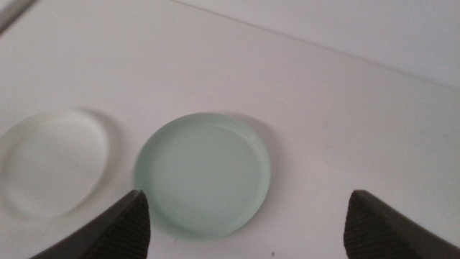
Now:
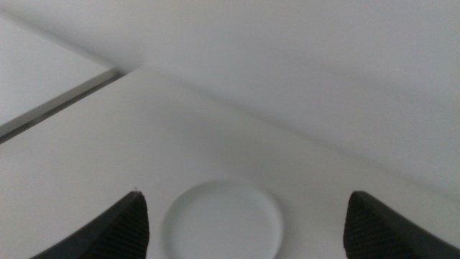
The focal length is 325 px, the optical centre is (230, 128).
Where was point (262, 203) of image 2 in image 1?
[250, 137]
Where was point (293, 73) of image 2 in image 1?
out of view
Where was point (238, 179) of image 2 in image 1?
[219, 111]
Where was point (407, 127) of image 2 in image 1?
[424, 22]
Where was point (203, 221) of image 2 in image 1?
[183, 167]
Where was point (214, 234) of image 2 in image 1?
[198, 182]
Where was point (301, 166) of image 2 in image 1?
[293, 84]
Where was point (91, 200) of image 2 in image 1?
[55, 158]
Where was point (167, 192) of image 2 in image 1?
[140, 138]
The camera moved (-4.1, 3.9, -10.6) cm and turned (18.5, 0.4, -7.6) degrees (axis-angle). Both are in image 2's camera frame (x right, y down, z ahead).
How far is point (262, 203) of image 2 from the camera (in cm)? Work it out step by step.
Match in image 1: (250, 137)
Lens distortion: small
Without the rotation = (250, 137) rotated by (-18.5, -0.4, 7.6) degrees = (240, 249)
Disparity in y = 249 - 203 = 46 px
Pixels from centre = 249 - 128 = 121 px
Depth = (focal length * move down - pixels from centre * move ahead) / disparity = (325 * 3.9 - 121 * (-10.6)) / 46 = (1267.5 - (-1282.6)) / 46 = 2550.1 / 46 = 55.4 cm
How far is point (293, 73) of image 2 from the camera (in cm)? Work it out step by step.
Match in image 1: out of view, so can't triangulate
Depth: about 61.9 cm
